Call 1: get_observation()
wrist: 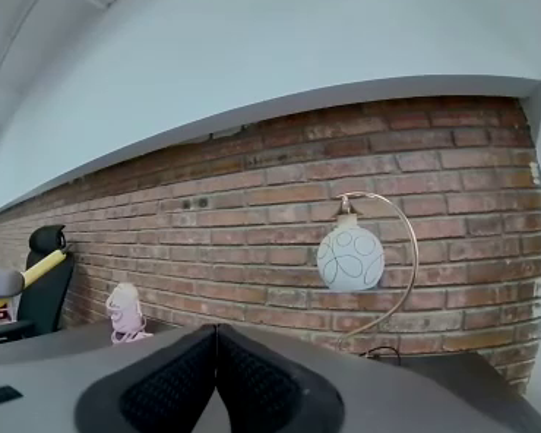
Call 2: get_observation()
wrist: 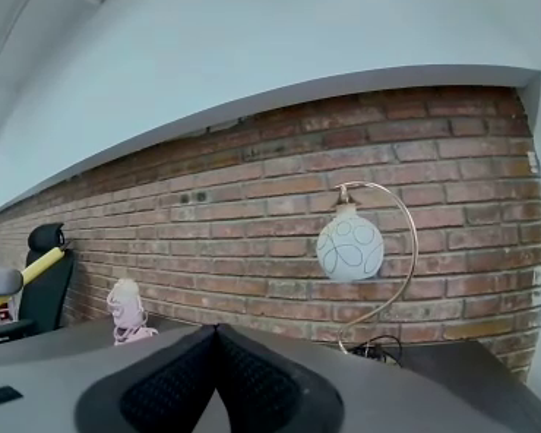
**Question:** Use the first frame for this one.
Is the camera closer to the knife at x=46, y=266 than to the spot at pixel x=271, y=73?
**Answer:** Yes.

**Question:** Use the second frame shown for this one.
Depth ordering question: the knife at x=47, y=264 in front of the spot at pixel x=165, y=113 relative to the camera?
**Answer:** Yes.

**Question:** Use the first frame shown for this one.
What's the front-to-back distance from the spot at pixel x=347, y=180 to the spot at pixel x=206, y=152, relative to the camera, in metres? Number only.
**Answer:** 0.129

